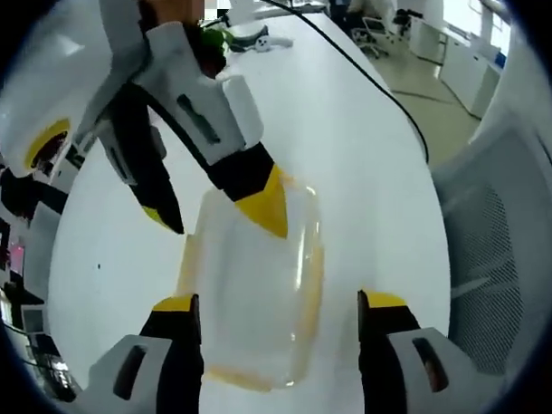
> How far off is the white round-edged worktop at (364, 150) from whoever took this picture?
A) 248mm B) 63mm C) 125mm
A) 248mm
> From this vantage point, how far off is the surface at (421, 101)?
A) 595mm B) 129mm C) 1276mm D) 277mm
C) 1276mm
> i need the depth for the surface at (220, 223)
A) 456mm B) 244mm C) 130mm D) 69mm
B) 244mm
